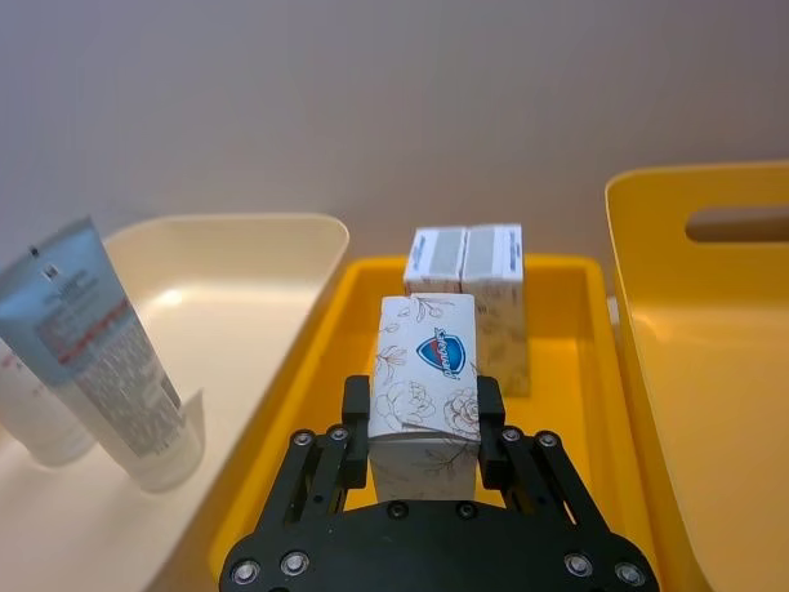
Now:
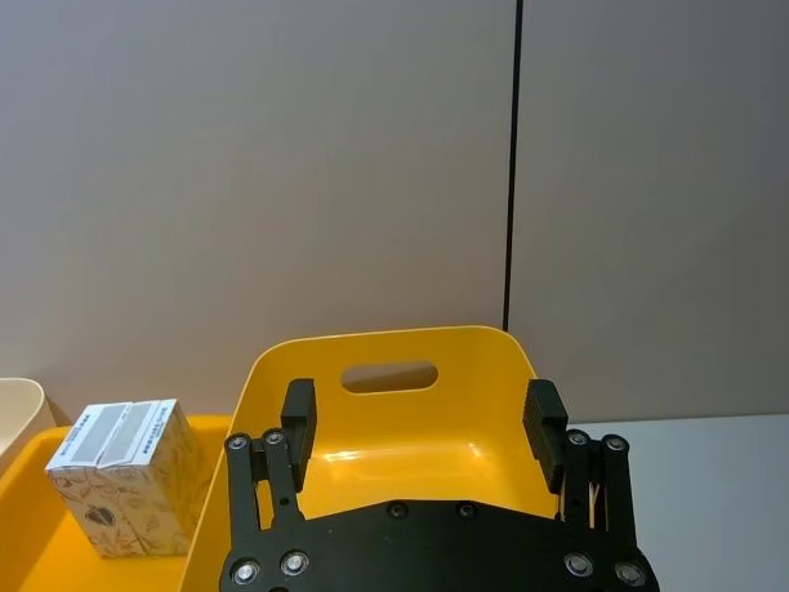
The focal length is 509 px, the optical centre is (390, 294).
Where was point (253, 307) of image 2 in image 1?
[593, 133]
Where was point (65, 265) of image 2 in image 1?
[389, 81]
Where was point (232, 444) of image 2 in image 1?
on the gripper
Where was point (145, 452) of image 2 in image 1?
[512, 268]
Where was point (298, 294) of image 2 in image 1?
[655, 115]
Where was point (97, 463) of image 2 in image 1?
[460, 276]
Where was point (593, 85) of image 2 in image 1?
out of view
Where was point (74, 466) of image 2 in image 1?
[434, 277]
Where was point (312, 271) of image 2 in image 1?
[685, 82]
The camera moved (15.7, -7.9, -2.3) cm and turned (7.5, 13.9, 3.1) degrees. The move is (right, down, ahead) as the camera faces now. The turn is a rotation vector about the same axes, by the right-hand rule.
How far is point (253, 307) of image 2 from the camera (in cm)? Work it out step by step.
Match in image 1: (593, 133)
Lens distortion: small
With the camera's turn undone = (593, 133) rotated by (-7.5, -13.9, -3.1) degrees = (450, 205)
Shift in x = 450 - 253 = 197 px
Pixels from centre = 450 - 390 = 60 px
Depth = (focal length · move right - pixels from centre · move ahead) / shift = (509 · 15.7 - 60 · (-2.3)) / 197 = (7991.3 - (-138)) / 197 = 8129.3 / 197 = 41.3 cm
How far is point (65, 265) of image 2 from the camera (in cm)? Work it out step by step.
Match in image 1: (389, 81)
Lens distortion: small
With the camera's turn undone = (389, 81) rotated by (-7.5, -13.9, -3.1) degrees = (256, 154)
Shift in x = 256 - 65 = 191 px
Pixels from centre = 256 - 390 = -134 px
Depth = (focal length · move right - pixels from centre · move ahead) / shift = (509 · 15.7 - (-134) · (-2.3)) / 191 = (7991.3 - 308.2) / 191 = 7683.1 / 191 = 40.2 cm
